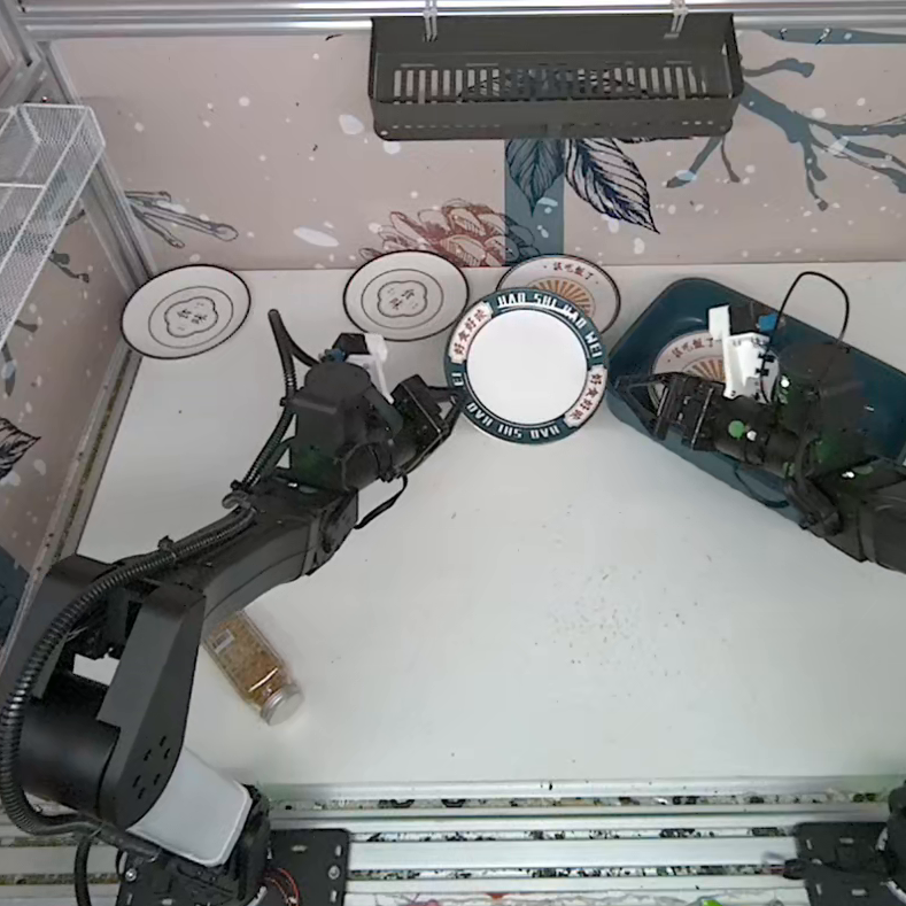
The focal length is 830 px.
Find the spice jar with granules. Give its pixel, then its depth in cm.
(258, 678), 81.7 cm
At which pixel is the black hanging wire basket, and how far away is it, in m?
(675, 76), 0.952 m
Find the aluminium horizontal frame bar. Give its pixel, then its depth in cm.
(38, 7), 93.8 cm
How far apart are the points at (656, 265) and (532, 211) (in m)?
0.202
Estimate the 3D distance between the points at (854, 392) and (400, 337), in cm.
63.8
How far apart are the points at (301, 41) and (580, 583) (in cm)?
71.7
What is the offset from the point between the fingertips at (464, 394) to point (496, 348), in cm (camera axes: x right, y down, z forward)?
3.4, -4.9, 2.8
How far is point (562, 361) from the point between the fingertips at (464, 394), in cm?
11.5
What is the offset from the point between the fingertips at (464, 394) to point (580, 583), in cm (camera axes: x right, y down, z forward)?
12.7, 21.3, 3.7
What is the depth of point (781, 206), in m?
1.197
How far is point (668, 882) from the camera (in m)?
0.751
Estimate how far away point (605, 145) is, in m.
1.124
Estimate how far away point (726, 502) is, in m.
0.987
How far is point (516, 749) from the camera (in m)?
0.815
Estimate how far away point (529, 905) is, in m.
0.732
